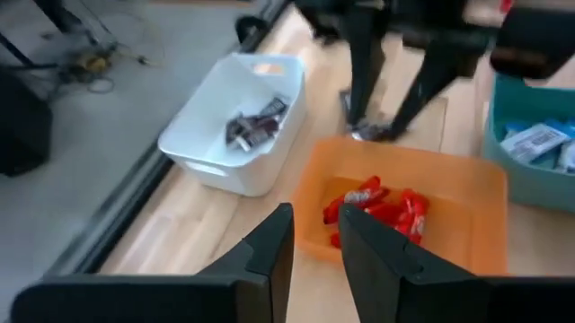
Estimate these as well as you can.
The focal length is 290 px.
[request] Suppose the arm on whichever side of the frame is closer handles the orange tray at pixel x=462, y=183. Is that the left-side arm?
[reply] no
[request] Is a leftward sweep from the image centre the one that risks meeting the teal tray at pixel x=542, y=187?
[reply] no
